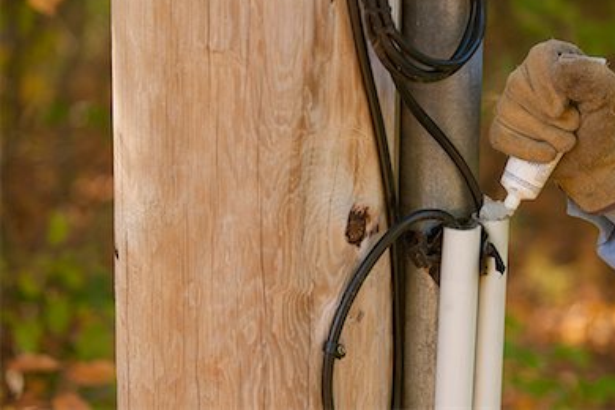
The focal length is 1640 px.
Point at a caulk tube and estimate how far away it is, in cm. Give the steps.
Pixel: (530, 171)
Edge pixels: (508, 208), (592, 57)
Apparent size = sqrt((592 - 508)^2 + (208 - 57)^2) = 173 px
Actual size ≈ 16.8 cm
Distance = focal length * actual size / apparent size = 1640 * 16.8 / 173 = 159.3 cm
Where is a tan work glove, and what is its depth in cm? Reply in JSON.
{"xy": [571, 125], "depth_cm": 157.5}
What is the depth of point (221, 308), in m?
1.48
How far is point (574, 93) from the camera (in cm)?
155.5
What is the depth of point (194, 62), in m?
1.45
